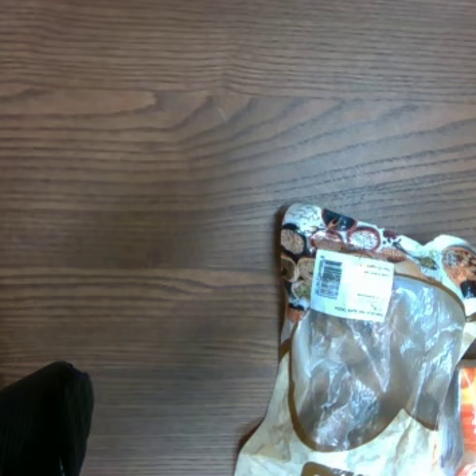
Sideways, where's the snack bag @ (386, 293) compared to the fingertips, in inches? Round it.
right 2 in

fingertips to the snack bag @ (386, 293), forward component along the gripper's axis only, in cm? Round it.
16 cm

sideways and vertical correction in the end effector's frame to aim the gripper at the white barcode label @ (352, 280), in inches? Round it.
right 1 in; down 3 in

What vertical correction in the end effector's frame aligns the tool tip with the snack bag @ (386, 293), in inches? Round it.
down 3 in

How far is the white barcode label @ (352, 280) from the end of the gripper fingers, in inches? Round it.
7 in

